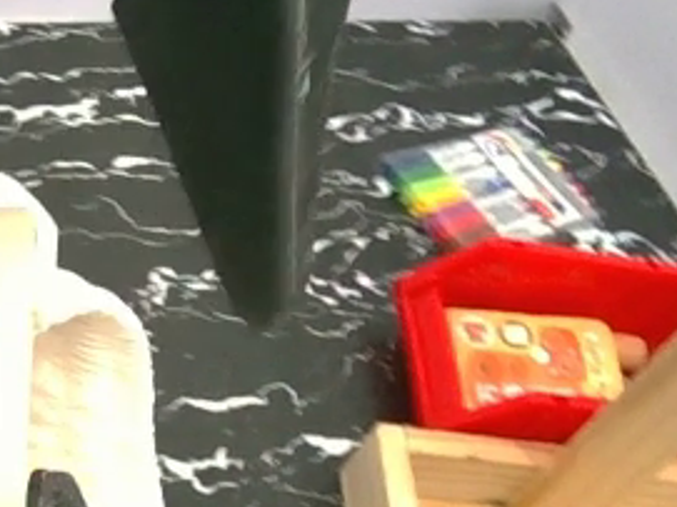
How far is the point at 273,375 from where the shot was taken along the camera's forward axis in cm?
66.5

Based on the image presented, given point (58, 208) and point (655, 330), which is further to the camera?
point (655, 330)

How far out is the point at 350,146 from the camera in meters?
0.830

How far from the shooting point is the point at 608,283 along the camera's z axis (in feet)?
2.380

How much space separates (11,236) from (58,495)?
0.032 m

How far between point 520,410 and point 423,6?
1.574 ft

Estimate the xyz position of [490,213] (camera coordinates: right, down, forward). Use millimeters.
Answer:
(101, -26, 818)

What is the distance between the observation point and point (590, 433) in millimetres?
587

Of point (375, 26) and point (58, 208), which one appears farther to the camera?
point (375, 26)

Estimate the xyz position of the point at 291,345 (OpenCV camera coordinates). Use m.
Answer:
(-0.031, 0.058, 0.686)

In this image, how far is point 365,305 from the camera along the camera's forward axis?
0.731 metres

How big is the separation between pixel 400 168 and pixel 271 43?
65.5 centimetres

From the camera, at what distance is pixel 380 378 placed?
2.282 feet

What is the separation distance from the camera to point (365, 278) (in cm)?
74.7

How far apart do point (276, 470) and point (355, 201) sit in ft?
0.783

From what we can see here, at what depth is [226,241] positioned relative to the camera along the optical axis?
18.5 centimetres
